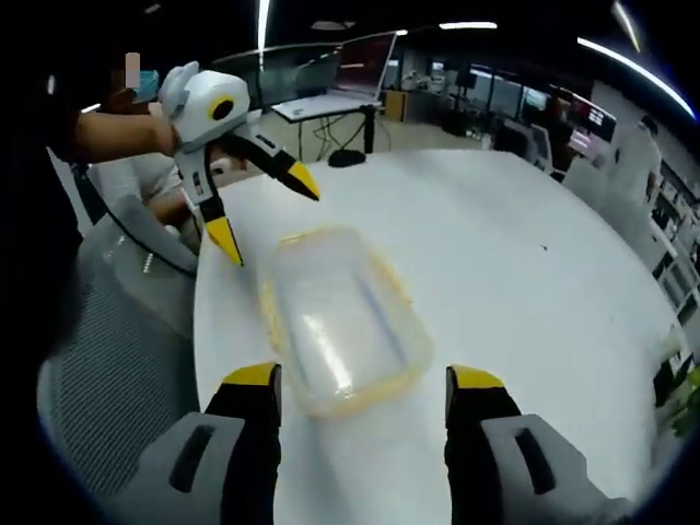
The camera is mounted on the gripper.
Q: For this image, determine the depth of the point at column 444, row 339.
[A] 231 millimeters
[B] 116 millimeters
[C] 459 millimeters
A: [A] 231 millimeters
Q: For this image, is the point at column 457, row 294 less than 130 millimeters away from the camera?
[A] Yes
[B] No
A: [B] No
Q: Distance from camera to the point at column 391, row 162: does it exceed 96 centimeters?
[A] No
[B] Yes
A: [A] No
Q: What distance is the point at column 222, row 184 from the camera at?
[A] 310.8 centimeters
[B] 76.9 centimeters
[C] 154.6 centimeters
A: [B] 76.9 centimeters
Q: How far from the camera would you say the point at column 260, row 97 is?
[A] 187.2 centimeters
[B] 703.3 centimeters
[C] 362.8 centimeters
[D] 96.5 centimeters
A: [C] 362.8 centimeters
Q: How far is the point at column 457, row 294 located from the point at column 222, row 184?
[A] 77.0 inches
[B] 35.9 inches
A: [B] 35.9 inches
